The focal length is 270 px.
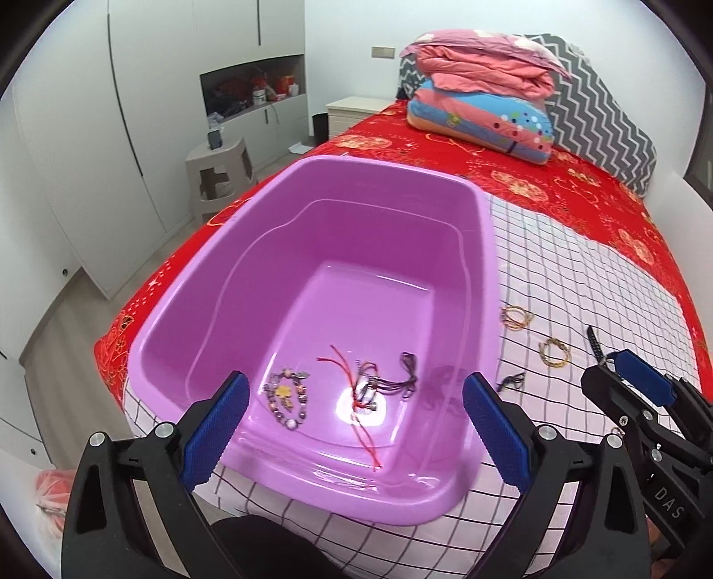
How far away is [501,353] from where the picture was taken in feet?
1.205

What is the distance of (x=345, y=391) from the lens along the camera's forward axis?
1.082ft

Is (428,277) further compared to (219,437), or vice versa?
(428,277)

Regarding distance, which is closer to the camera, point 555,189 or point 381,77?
point 555,189

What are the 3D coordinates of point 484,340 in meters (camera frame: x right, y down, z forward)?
(0.085, 0.028, 0.167)

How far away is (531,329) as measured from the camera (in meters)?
0.394

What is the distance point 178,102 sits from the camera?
0.931 metres

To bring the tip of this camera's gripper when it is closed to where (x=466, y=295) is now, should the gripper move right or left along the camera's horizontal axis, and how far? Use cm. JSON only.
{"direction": "right", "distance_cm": 10.5}

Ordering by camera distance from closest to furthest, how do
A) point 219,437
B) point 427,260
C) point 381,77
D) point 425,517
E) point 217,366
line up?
point 219,437, point 425,517, point 217,366, point 427,260, point 381,77

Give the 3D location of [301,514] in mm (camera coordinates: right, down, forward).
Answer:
(-62, 243, 230)

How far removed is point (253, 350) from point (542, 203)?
0.895m

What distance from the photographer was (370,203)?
0.372 metres

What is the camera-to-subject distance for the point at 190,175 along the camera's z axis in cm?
106.2

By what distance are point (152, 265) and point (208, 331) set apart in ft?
4.576

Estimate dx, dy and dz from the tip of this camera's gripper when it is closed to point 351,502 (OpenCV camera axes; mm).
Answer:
(-3, 68, -22)

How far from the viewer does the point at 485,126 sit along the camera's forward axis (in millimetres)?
833

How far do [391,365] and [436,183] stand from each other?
0.245 m

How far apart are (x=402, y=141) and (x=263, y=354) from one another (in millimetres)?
915

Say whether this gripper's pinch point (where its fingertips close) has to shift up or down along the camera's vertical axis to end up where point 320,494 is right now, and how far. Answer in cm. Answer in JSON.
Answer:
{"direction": "down", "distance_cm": 6.5}

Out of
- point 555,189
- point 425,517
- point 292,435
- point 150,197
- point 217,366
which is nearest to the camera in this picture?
point 425,517

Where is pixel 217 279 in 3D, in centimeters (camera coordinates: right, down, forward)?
(-13.4, -1.8, 23.9)

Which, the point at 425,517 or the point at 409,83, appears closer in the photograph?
the point at 425,517

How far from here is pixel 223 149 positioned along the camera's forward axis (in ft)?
3.392

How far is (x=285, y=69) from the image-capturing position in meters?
1.635

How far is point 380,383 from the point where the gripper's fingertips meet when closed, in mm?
221

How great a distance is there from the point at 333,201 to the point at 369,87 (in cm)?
192.3

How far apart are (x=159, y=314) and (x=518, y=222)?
73.1 cm
